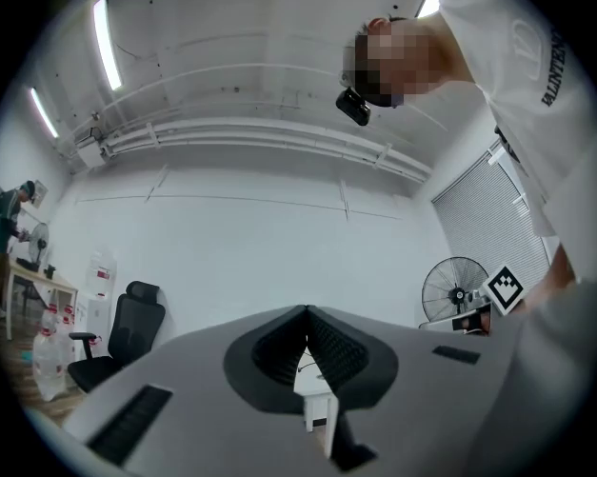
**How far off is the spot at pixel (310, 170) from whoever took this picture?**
The depth of the spot at pixel (310, 170) is 1.82m.

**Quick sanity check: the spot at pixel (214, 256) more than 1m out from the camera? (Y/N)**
Y

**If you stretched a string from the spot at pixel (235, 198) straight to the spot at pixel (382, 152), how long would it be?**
The Euclidean distance from the spot at pixel (235, 198) to the spot at pixel (382, 152) measures 1.80m.

